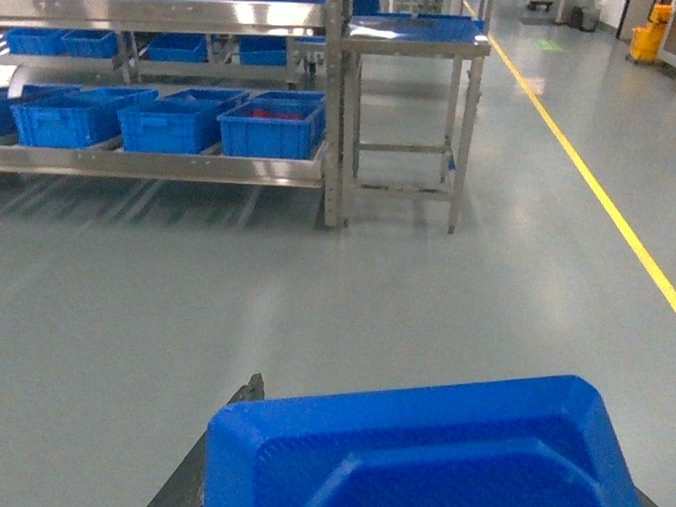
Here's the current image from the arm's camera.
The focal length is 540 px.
Say whether point (x=586, y=366) is located less than 3 m from the camera that shot this. Write 1 for yes and 0 for no.
Answer:
1
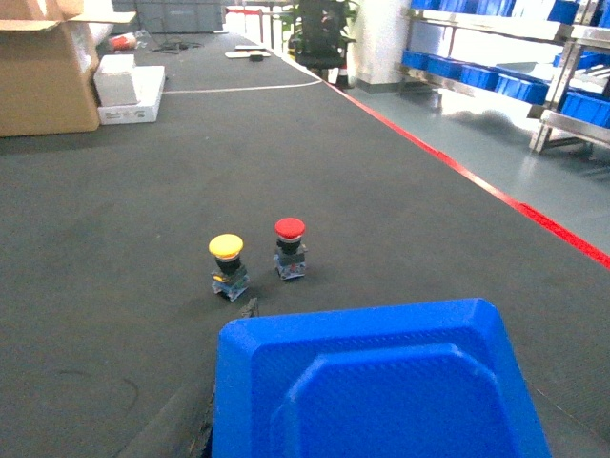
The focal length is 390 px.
Say whether point (x=198, y=269) is located less than 0.7 m from the camera that shot this. Write 1 for yes and 0 for no.
Answer:
1
